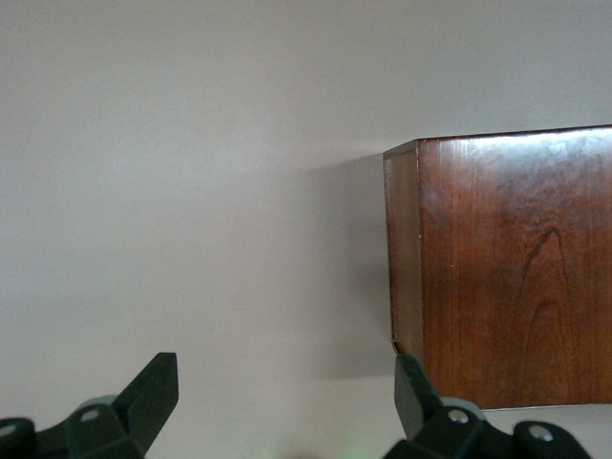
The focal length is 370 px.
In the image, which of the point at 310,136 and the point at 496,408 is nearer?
the point at 496,408

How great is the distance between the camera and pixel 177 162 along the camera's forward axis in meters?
0.64

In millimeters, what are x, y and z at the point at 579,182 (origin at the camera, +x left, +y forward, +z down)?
(-314, 425, -60)

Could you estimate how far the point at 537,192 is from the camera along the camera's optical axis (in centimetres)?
42.8

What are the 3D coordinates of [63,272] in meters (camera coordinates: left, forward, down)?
(0.447, 0.669, 0.070)

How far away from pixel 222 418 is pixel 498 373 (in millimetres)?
503

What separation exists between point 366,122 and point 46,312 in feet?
2.21

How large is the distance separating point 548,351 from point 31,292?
83.7 centimetres

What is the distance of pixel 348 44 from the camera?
0.61m

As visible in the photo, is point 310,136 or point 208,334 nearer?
point 310,136

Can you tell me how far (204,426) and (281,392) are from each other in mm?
166

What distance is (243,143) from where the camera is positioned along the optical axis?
2.081 feet

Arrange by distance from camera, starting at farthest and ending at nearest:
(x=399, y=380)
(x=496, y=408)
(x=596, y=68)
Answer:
(x=596, y=68)
(x=496, y=408)
(x=399, y=380)

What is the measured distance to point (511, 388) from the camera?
18.11 inches

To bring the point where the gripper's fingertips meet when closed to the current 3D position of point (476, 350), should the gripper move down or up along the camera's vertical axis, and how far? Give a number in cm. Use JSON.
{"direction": "down", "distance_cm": 8.2}

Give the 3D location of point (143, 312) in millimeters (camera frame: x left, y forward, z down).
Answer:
(303, 677, 144)

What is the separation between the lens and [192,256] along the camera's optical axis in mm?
662

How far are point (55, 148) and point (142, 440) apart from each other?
678 mm

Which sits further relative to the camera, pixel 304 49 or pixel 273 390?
pixel 273 390

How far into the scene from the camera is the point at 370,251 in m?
0.66

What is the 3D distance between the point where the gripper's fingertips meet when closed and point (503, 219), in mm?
367

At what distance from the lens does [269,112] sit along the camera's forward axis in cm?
62.6

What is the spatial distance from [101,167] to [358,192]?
1.473ft

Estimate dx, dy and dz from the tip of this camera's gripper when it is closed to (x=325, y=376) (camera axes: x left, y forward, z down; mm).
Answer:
(-41, 524, 203)

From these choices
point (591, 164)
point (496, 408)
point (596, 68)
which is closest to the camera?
point (591, 164)

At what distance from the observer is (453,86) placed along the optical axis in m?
0.62

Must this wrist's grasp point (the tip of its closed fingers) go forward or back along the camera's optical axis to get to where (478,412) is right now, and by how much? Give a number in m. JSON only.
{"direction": "back", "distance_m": 0.026}
